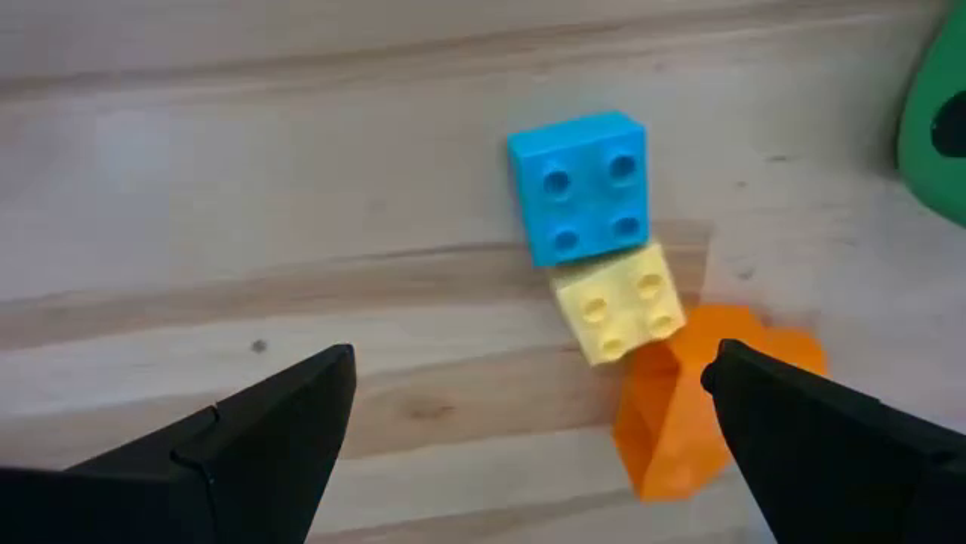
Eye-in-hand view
Prompt: If the picture loses rows of pixels from its top, does the blue block at 581,185 outlast the yellow block at 618,307?
Response: No

Prompt: If the image is read out row by row starting from the top, is the blue block at 581,185 reached before the yellow block at 618,307?
Response: Yes

